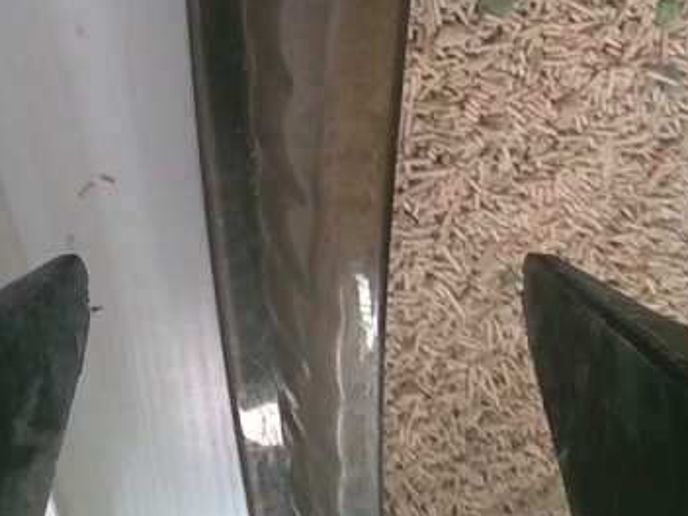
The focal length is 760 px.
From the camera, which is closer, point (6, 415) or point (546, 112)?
point (6, 415)

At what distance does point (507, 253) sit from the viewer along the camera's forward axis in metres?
0.220

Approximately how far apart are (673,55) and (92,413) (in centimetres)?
20.1

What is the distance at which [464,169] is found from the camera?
0.205m

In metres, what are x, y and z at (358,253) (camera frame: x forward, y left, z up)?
(0.126, -0.002, 0.001)

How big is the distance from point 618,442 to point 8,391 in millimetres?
86

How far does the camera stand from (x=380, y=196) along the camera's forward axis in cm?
11.9

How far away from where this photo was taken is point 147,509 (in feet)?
0.860

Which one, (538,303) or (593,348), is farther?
(538,303)

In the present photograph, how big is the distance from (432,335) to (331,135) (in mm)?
118

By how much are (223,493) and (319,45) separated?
19.3 centimetres

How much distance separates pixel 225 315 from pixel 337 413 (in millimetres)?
34

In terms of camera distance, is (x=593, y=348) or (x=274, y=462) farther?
(x=274, y=462)

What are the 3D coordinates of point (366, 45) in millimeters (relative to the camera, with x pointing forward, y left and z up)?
(104, -3, 30)

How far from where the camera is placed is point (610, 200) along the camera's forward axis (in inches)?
8.57

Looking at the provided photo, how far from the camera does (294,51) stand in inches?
4.71

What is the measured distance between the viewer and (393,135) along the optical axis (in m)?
0.114

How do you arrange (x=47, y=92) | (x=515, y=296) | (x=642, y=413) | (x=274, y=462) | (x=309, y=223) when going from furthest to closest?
(x=515, y=296) > (x=47, y=92) > (x=274, y=462) > (x=309, y=223) > (x=642, y=413)

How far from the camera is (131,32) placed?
19.7 cm

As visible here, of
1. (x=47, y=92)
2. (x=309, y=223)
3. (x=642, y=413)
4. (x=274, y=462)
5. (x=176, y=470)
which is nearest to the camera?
(x=642, y=413)

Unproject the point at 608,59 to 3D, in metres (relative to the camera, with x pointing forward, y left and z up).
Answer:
(0.199, -0.070, 0.052)

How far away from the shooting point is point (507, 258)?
0.724 feet

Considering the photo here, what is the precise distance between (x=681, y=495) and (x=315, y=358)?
0.245ft
